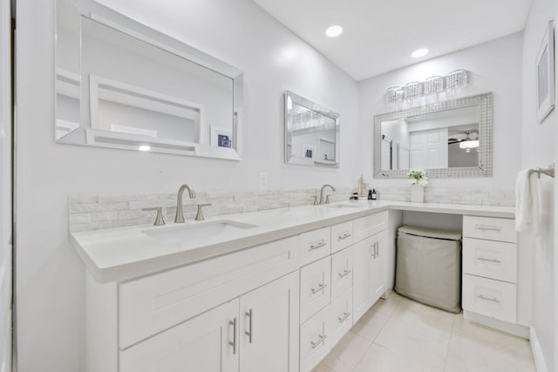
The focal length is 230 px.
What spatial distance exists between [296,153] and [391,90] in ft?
5.26

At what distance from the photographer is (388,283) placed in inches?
88.8

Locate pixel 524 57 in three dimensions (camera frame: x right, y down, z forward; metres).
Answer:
(2.11, -1.11, 2.02)

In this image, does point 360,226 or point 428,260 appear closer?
point 360,226

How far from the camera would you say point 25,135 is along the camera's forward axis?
0.91 meters

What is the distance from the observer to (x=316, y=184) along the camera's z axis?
7.74 feet

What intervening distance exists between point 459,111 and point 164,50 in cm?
271

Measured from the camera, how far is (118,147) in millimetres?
1112

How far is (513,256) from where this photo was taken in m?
1.71

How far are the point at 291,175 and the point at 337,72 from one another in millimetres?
1500

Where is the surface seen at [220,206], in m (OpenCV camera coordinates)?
(-0.38, 0.13, 1.51)

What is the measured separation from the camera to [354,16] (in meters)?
1.91

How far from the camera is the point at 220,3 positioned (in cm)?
153

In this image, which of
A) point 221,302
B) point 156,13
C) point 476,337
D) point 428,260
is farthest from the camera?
point 428,260

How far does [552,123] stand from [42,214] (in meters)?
2.37

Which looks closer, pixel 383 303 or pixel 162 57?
pixel 162 57

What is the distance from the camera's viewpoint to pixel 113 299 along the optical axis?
645 mm

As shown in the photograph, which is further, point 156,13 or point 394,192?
point 394,192

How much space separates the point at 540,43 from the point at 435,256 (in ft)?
5.42

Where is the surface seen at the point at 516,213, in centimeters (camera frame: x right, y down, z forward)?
(139, 16, 138)

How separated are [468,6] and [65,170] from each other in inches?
112

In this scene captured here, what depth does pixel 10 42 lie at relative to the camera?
0.90 meters

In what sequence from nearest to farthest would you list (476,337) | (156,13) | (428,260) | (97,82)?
(97,82), (156,13), (476,337), (428,260)
